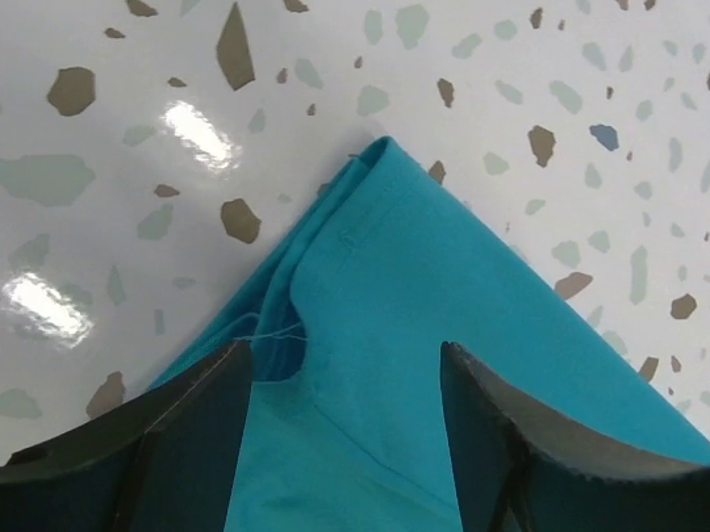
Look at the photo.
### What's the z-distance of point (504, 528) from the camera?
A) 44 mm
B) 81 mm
B

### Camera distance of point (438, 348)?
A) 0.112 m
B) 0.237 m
B

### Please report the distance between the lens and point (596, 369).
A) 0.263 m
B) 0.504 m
A

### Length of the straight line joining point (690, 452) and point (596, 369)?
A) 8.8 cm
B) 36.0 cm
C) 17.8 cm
A

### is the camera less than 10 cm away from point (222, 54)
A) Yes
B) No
B

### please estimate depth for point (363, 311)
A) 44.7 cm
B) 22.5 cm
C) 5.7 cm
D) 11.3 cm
B

